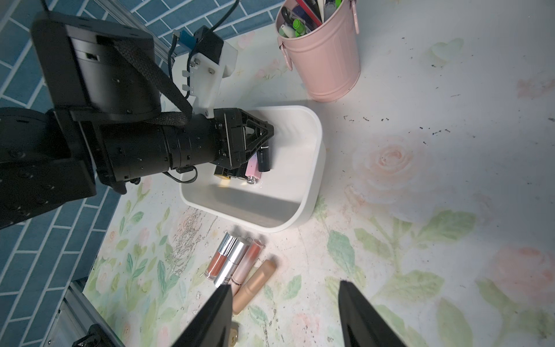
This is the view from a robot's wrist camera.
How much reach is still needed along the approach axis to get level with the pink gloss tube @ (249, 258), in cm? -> 15.2 cm
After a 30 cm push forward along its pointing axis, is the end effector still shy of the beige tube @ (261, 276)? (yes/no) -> No
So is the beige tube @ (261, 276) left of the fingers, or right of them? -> Left
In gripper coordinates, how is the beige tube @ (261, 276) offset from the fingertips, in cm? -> 2.9 cm to the left, then 15.0 cm down, then 12.8 cm forward
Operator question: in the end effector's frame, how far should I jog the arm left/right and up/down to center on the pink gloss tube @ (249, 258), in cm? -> 4.8 cm to the left, then 14.4 cm down
